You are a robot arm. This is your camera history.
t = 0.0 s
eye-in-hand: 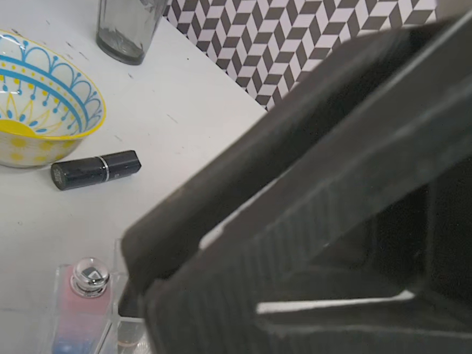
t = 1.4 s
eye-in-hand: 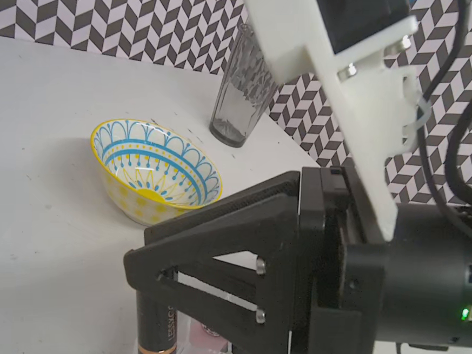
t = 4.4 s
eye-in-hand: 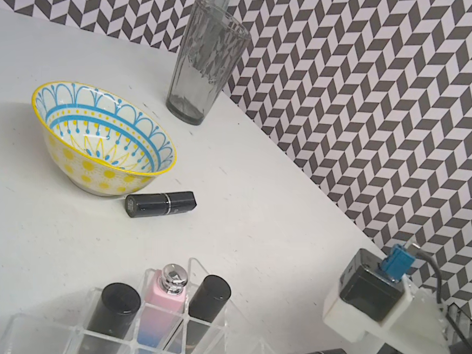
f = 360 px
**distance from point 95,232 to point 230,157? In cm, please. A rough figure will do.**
Straight line: 29cm.

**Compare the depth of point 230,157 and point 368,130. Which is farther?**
My answer is point 368,130.

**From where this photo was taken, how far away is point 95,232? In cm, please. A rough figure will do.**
Somewhere near 32cm.

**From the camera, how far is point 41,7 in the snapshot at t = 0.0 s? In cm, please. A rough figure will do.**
51cm.

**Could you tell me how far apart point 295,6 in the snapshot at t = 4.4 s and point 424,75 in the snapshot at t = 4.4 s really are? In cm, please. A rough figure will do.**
My estimate is 26cm.

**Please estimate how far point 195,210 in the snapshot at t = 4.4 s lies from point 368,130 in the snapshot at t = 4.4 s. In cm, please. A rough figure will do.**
I'd say 41cm.

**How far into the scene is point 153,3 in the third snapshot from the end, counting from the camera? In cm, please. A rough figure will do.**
48cm or so.

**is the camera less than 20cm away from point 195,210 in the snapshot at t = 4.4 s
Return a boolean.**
false

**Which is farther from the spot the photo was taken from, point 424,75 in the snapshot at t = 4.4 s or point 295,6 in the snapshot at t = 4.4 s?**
Point 295,6 in the snapshot at t = 4.4 s is the farther one.

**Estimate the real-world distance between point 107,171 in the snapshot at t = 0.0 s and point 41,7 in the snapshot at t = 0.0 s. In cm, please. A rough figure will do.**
Estimated: 29cm.

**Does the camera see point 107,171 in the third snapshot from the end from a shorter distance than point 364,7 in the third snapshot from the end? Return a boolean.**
true

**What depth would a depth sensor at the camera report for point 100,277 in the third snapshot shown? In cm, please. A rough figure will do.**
28cm.

